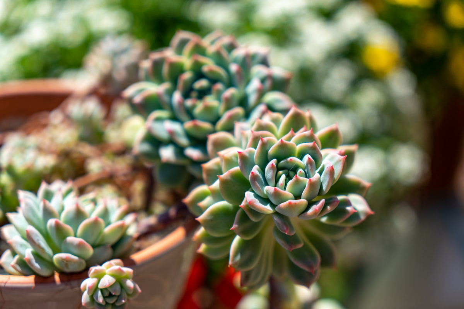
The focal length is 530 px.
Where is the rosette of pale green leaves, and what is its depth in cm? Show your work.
Position in the image: (277, 197)
Opposite edges: (222, 257), (340, 132)
Apparent span = √((340 − 222)² + (257 − 132)²) = 172 px
Actual span ≈ 8.9 cm
Distance from the camera = focal length × actual span ÷ apparent span = 530 × 8.9 ÷ 172 = 27.4 cm
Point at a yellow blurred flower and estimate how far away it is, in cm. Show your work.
Position in the image: (380, 58)
Opposite edges: (362, 56), (398, 60)
Apparent span = √((398 − 362)² + (60 − 56)²) = 36 px
Actual span ≈ 4.4 cm
Distance from the camera = focal length × actual span ÷ apparent span = 530 × 4.4 ÷ 36 = 64.8 cm
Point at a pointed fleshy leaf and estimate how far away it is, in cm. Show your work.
Position in the image: (349, 186)
Opposite edges: (330, 187), (371, 184)
Apparent span = √((371 − 330)² + (187 − 184)²) = 41 px
Actual span ≈ 2.2 cm
Distance from the camera = focal length × actual span ÷ apparent span = 530 × 2.2 ÷ 41 = 28.4 cm
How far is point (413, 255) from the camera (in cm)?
72.0
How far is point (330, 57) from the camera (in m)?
0.67
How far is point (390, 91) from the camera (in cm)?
67.1
